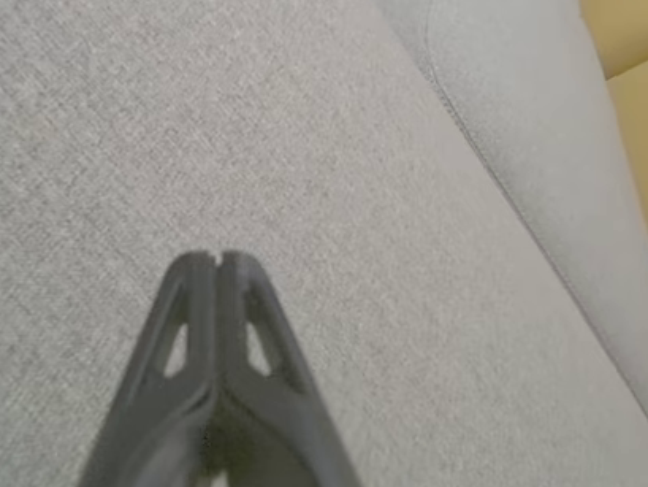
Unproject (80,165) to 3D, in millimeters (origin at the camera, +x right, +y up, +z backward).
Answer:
(-56, 18, -173)

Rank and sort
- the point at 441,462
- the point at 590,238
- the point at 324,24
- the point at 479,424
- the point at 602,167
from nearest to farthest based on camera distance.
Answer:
1. the point at 441,462
2. the point at 479,424
3. the point at 324,24
4. the point at 590,238
5. the point at 602,167

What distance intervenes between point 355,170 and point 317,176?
3.1cm

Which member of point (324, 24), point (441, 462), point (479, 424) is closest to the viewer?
point (441, 462)

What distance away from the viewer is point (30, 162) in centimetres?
16.2

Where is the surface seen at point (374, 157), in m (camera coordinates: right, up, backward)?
(0.019, 0.034, -0.307)

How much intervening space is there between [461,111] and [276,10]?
1.280 feet

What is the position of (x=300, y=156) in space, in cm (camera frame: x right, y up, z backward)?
(-0.8, 2.9, -25.8)

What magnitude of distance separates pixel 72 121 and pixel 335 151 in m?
0.12

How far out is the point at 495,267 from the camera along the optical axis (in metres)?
0.38

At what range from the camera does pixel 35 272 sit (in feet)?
0.51

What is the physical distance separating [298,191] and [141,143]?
0.218 ft

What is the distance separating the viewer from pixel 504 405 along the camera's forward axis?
31.7cm

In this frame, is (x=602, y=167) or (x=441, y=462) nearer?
(x=441, y=462)

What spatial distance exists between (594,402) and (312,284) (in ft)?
0.81

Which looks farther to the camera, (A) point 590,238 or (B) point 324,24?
(A) point 590,238

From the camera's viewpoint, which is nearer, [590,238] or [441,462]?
[441,462]

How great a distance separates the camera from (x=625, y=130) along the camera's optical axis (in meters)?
1.52

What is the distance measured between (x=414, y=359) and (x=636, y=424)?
0.957ft

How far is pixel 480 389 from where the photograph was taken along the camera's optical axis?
30.5 centimetres

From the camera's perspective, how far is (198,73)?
8.89 inches

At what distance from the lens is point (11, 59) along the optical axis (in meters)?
0.17

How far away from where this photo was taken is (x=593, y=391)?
436mm
